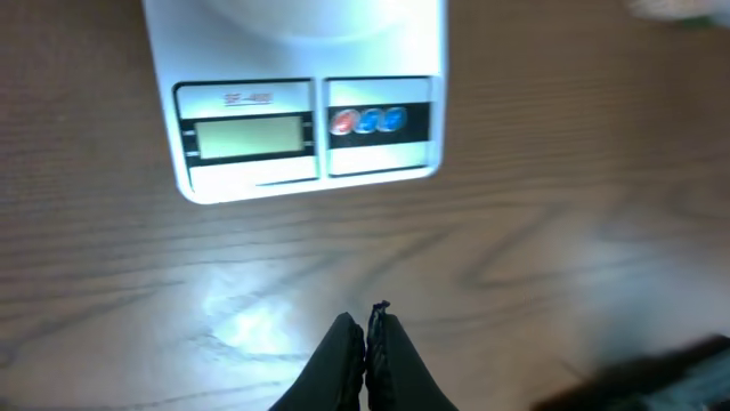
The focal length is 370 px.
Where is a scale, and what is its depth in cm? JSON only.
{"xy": [302, 81], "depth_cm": 19.1}
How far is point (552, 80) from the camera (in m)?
0.273
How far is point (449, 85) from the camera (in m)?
0.244
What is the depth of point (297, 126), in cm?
19.7
